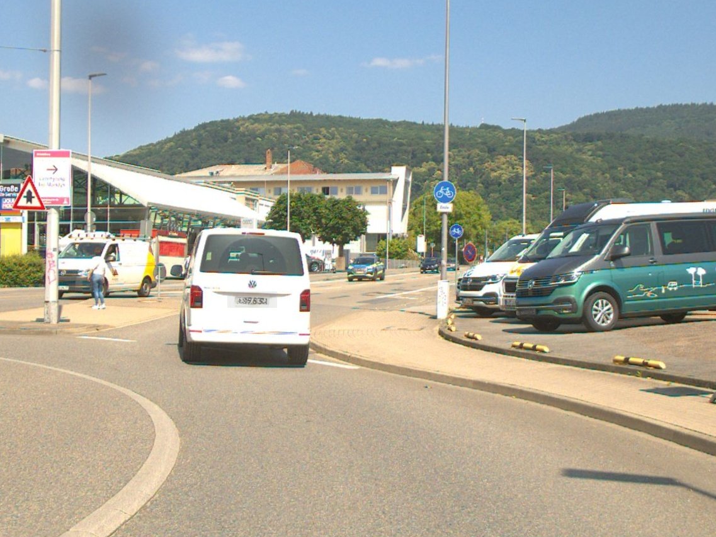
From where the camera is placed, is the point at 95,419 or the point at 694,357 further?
the point at 694,357

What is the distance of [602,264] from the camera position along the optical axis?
1830 centimetres

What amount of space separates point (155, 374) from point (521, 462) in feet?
21.5

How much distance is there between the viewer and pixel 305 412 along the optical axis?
1029 centimetres

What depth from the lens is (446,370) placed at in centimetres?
1404

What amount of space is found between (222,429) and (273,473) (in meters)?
1.81

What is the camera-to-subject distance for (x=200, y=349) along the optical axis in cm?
1475

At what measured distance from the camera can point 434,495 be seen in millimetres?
6822

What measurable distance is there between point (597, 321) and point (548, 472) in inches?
423

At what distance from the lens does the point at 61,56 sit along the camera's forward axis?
22324 mm

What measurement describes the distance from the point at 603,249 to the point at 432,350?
3.67 meters

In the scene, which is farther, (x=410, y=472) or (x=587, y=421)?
(x=587, y=421)

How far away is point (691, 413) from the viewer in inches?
402

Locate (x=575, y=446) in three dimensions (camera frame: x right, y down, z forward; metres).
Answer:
(1.85, 1.46, 8.86)

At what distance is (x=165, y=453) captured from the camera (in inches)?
295

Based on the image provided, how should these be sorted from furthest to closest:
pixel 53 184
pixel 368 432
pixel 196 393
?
1. pixel 53 184
2. pixel 196 393
3. pixel 368 432

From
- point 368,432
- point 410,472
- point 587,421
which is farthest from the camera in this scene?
point 587,421

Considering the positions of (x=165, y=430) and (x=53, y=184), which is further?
(x=53, y=184)

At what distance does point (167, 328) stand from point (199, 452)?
51.9ft

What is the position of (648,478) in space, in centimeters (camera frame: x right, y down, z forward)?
(212, 147, 762)

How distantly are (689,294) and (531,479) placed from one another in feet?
40.5

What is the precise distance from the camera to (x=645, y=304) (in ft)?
60.9

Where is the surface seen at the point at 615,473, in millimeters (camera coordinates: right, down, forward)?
(1917, 1461, 7754)
